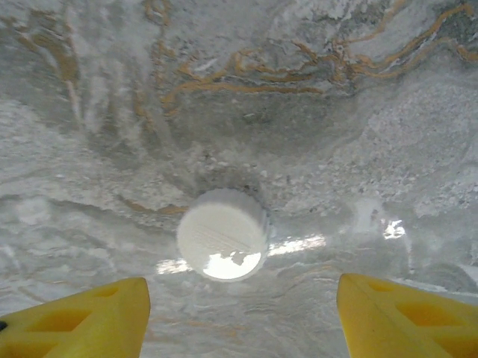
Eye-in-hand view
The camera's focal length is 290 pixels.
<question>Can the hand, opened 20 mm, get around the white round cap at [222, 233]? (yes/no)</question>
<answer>No</answer>
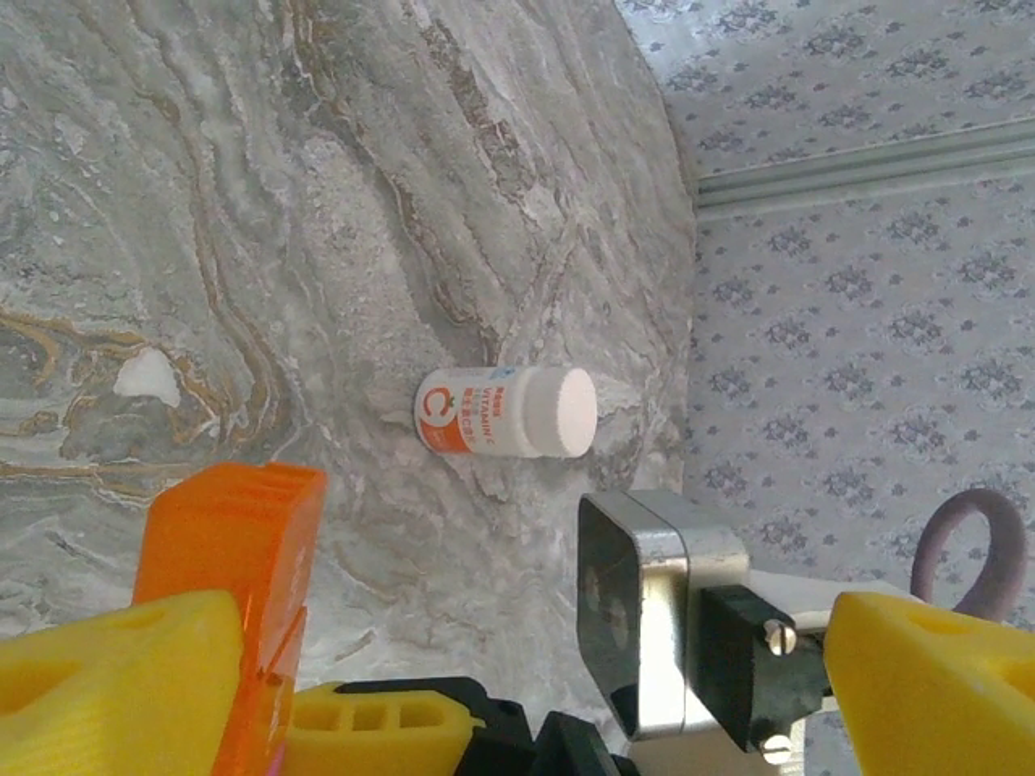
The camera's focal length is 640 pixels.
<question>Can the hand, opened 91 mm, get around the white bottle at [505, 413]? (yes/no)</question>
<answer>Yes</answer>
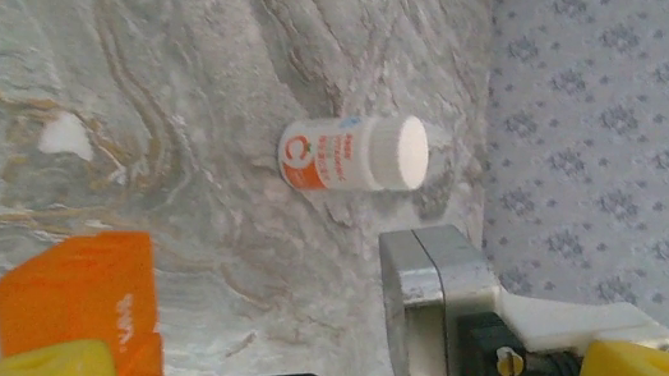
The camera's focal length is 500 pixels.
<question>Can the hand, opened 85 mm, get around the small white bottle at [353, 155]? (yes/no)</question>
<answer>Yes</answer>
